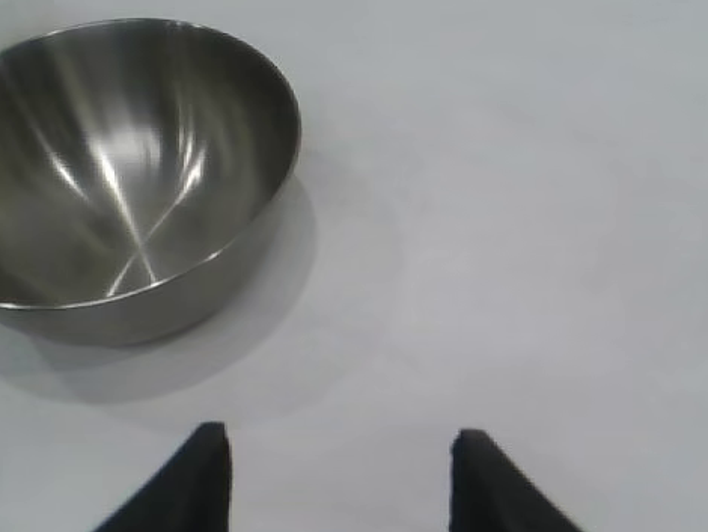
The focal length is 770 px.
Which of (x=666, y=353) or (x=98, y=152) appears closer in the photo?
(x=666, y=353)

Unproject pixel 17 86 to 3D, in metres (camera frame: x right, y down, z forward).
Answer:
(-0.171, -0.091, 0.396)

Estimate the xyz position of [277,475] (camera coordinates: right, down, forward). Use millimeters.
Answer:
(-32, 89, 327)

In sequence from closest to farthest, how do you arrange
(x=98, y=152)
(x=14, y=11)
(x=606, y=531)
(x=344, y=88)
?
1. (x=606, y=531)
2. (x=98, y=152)
3. (x=344, y=88)
4. (x=14, y=11)

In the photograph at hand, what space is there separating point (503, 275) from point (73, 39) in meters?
0.252

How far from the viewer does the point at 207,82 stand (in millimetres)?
409

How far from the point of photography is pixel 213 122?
41.6 cm

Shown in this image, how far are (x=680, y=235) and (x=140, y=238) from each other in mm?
281

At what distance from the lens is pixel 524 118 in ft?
1.545

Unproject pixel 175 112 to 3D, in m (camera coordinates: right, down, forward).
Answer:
(-0.097, -0.084, 0.423)

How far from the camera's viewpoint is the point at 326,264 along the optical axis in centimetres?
40.1

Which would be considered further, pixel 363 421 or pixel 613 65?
pixel 613 65

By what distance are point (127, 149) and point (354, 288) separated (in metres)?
0.150

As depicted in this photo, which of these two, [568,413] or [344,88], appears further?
[344,88]

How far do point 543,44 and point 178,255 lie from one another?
11.16 inches

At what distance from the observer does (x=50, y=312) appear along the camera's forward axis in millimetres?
299

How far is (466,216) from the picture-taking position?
420mm

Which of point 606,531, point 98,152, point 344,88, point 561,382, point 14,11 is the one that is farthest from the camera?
point 14,11

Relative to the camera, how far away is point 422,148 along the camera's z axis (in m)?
0.456

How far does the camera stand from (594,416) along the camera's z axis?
0.341 meters

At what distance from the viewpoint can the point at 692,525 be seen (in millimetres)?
309

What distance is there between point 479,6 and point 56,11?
0.302 m

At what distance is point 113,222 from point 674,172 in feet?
1.013
